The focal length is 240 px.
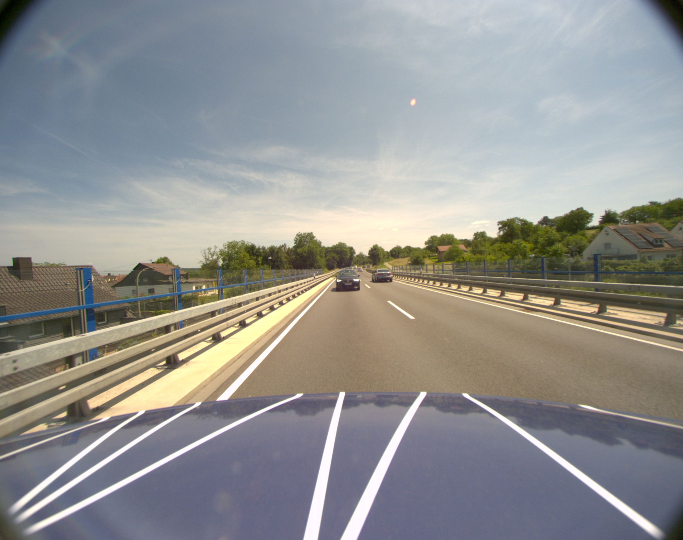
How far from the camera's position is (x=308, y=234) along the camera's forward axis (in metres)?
66.2

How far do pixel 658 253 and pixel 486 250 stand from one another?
3082cm

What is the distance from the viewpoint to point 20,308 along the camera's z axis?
15.3m

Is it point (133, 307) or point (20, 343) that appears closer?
point (133, 307)

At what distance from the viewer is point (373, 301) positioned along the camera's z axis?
11679 millimetres

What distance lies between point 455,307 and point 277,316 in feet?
22.0

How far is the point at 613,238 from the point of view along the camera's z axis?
4294cm

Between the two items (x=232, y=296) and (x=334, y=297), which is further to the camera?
(x=232, y=296)

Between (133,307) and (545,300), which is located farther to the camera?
(545,300)

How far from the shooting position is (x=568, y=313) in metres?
7.03

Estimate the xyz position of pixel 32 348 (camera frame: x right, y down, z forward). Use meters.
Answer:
(-19.24, 4.72, 14.88)

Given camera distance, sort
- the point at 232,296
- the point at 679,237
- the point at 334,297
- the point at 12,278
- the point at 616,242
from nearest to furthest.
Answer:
the point at 334,297 < the point at 12,278 < the point at 232,296 < the point at 616,242 < the point at 679,237

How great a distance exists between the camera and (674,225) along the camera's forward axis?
47.0 m

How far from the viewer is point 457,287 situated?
1589cm

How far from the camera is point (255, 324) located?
728 centimetres

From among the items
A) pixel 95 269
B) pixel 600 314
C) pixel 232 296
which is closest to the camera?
pixel 600 314

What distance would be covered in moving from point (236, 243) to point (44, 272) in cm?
6043

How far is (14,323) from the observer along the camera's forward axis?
46.3 feet

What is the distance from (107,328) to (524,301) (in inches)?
1081

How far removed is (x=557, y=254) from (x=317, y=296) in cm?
4713

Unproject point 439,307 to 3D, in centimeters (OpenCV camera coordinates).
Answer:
(378, 135, 935)

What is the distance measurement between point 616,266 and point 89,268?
67850 mm

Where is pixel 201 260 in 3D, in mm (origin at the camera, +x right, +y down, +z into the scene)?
(-46339, -4140, 78794)
